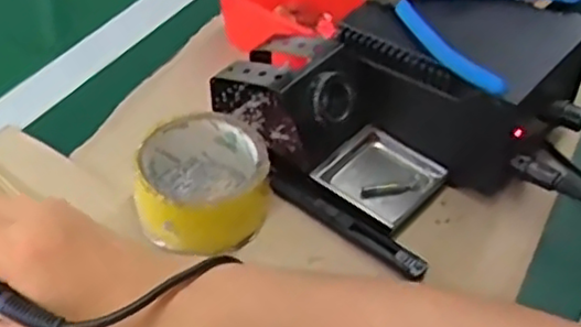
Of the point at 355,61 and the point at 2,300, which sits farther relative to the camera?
the point at 355,61

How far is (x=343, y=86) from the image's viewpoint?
1.666 feet

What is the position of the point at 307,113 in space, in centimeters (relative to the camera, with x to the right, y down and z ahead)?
(1.0, -3.2, 48.9)

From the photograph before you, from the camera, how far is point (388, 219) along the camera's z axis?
502mm

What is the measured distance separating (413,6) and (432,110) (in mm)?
71

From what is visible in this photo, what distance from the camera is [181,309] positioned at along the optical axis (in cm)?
35.4

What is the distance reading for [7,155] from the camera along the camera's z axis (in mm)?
520

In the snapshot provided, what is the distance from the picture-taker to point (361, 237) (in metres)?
0.482

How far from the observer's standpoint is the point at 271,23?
562 millimetres

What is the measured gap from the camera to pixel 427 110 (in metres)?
0.512

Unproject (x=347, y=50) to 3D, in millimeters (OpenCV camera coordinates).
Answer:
(38, -78, 515)

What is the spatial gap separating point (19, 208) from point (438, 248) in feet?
0.906

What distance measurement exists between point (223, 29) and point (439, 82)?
0.213 meters

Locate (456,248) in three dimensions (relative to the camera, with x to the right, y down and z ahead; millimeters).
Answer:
(108, 56, 492)

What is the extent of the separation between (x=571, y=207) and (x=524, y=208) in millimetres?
28

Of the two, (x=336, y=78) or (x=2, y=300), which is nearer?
(x=2, y=300)

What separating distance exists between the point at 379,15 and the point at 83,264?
29.4 cm

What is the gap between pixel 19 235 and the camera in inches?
12.88

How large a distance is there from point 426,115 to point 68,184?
25.2 centimetres

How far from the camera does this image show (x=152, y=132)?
48.7cm
